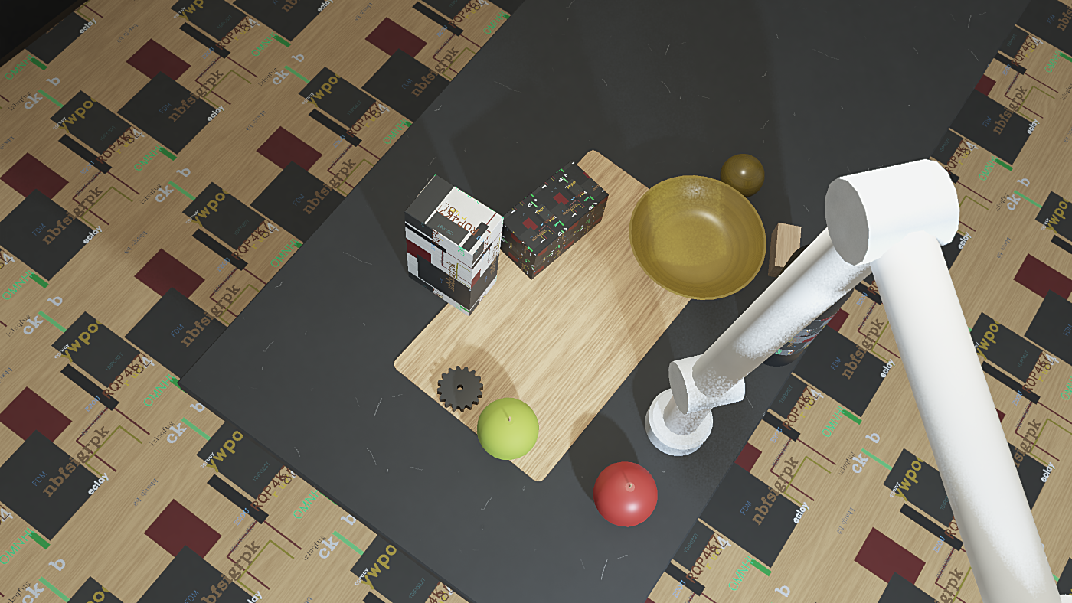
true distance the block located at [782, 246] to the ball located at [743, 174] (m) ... 0.10
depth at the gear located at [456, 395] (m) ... 1.27
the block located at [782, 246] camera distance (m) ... 1.36
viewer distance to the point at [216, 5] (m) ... 2.22
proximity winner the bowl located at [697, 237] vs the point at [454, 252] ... point at [454, 252]
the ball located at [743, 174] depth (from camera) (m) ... 1.37
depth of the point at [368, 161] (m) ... 2.11
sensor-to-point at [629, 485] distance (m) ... 1.18
